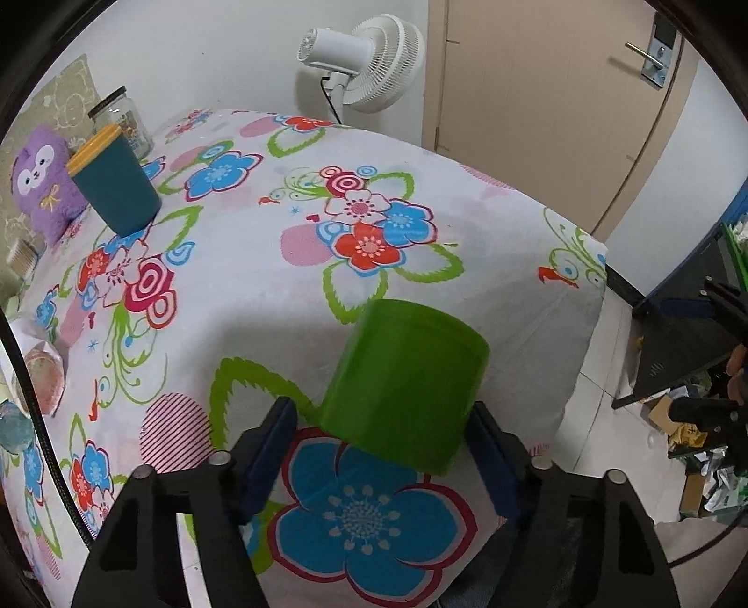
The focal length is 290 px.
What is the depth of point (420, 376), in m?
0.087
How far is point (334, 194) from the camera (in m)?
0.187
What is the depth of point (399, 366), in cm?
8.7
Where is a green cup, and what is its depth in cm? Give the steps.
Location: (409, 374)
Endpoints: (378, 456), (435, 310)
Span in the image = √((435 − 378)² + (456 − 310)²) = 157 px
Actual span ≈ 5.1 cm
Distance = focal length × actual span / span in the image = 290 × 5.1 / 157 = 9.4 cm
